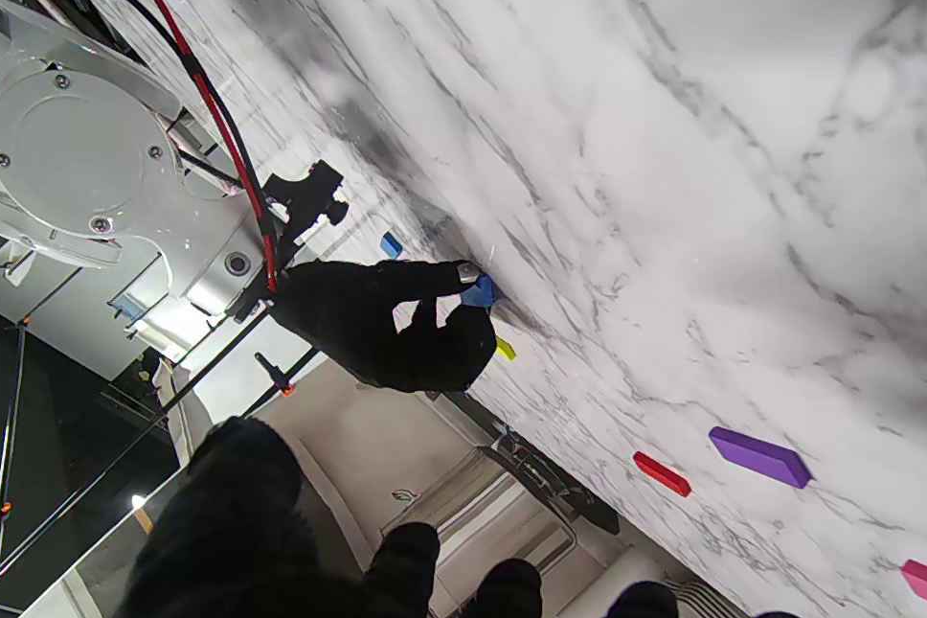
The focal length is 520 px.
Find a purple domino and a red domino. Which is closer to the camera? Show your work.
Purple domino: pixel (768, 459), depth ≈ 23.1 cm
Red domino: pixel (644, 461), depth ≈ 39.5 cm
Comparison: 23.1 < 39.5
Closer: purple domino
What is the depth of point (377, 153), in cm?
32.6
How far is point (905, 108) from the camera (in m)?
0.10
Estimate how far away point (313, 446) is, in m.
1.11
